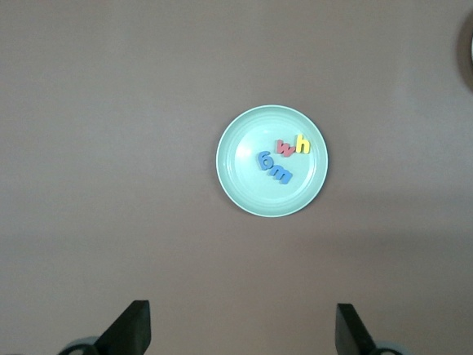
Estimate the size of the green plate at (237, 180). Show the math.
Actual size ~ 20.1 cm
Edge pixels: (272, 105), (272, 217)
Size in pixels = 217 - 105 = 112 px
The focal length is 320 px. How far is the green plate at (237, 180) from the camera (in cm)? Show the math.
Depth = focal length * actual size / size in pixels = 320 * 20.1 / 112 = 57.4 cm
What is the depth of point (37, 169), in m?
0.603
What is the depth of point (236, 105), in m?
0.583
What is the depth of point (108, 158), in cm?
59.8
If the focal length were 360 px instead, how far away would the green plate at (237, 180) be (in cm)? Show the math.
Depth = focal length * actual size / size in pixels = 360 * 20.1 / 112 = 64.6 cm
